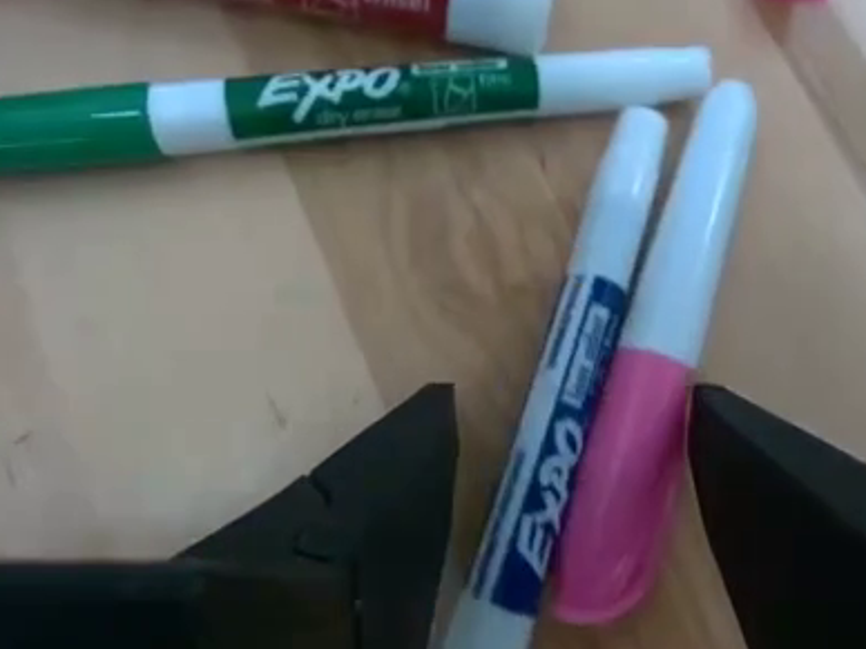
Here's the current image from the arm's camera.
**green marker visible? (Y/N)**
Y

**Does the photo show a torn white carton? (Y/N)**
N

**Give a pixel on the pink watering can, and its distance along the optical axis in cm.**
The camera can't see the pink watering can from here.

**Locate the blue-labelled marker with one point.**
(561, 411)

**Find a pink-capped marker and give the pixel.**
(652, 442)

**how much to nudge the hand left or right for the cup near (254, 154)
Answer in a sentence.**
This photo doesn't show any cup.

